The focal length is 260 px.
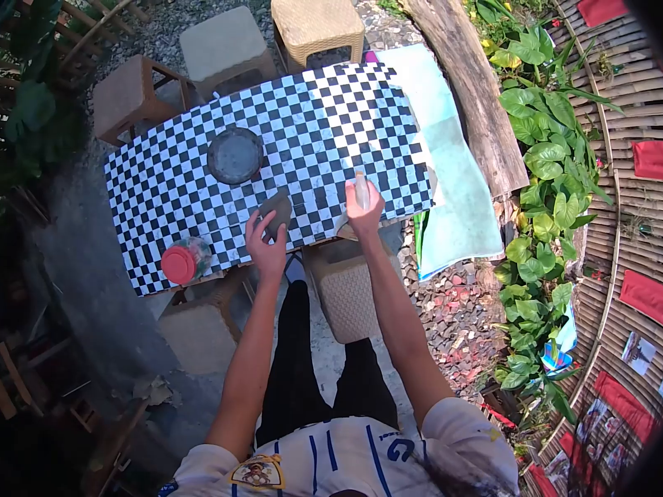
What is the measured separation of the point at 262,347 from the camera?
1.430 ft

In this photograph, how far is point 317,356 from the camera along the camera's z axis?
1.394m

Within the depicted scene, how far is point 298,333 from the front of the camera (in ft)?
3.010

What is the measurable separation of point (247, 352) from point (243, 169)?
471mm

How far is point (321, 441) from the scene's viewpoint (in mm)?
282

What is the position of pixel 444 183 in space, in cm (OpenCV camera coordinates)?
(56.9, -32.2, 115.9)

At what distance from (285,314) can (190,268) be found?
17.79 inches

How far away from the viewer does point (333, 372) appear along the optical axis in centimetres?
139.9

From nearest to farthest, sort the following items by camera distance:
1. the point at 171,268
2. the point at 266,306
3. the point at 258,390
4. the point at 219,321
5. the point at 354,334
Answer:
the point at 258,390 → the point at 266,306 → the point at 171,268 → the point at 219,321 → the point at 354,334

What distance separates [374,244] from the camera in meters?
0.526

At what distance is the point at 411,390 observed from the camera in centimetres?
35.2

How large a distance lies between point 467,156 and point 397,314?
92.7cm

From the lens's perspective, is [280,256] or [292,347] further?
[292,347]

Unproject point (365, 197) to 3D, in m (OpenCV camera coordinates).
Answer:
(0.070, -0.106, 0.521)

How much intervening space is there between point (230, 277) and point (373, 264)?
0.691 meters

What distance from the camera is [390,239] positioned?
132.3 cm

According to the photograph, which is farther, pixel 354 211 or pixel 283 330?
pixel 283 330

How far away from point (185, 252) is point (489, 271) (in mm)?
1493

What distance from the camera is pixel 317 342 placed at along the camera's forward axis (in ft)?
4.544

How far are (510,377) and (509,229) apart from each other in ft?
3.408

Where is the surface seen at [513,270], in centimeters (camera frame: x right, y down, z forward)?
(98.3, 12.5, 110.9)

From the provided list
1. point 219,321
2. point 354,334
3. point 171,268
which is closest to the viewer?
point 171,268

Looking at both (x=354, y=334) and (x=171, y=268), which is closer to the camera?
(x=171, y=268)
